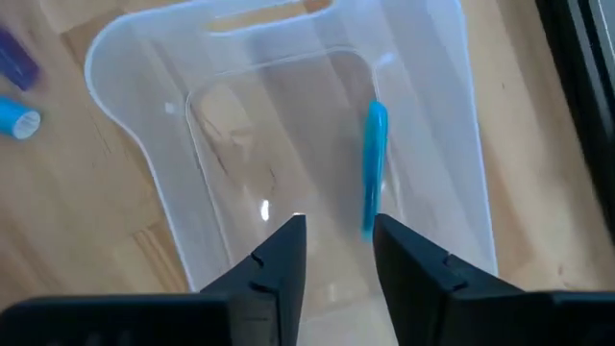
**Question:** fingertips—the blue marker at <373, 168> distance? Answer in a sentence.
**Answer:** The distance from the fingertips to the blue marker at <373, 168> is 3.6 inches.

